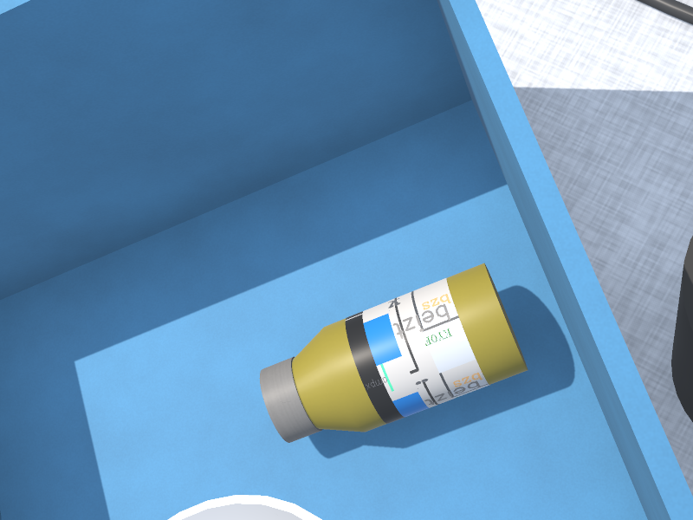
Camera distance of the bottle near (396,359), in centimeters?
Answer: 36.7 cm.
Can you tell me which is farther away, point (95,47) or point (314,269)?
Answer: Point (314,269).
Find the distance between the bottle near (396,359) and point (190,490). [centimeters]
Answer: 11.2 cm.
What's the range from the camera to point (434,81), in centimeters?
Answer: 41.0 cm.
Compute the depth of point (170,484) in camera coordinates. [centimeters]
Answer: 42.1 cm.
